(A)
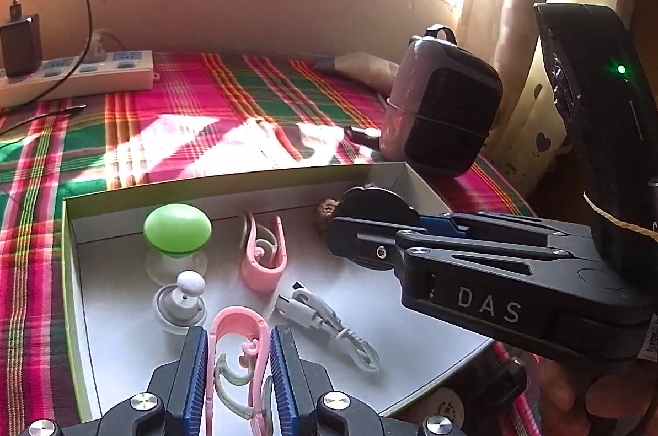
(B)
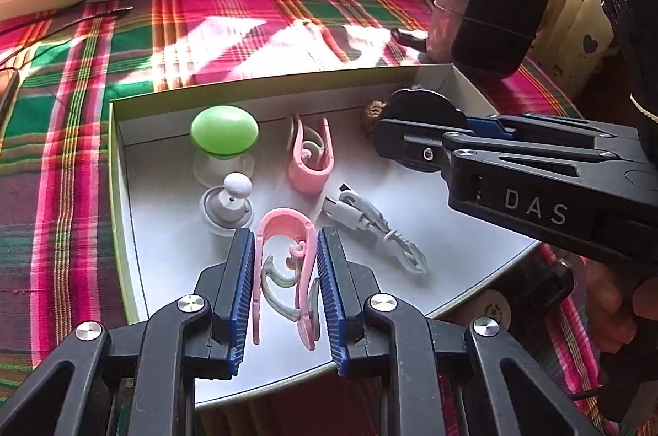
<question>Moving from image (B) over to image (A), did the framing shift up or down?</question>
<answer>Up</answer>
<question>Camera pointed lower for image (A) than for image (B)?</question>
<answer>No</answer>
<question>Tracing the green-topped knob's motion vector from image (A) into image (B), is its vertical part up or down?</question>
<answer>Up</answer>
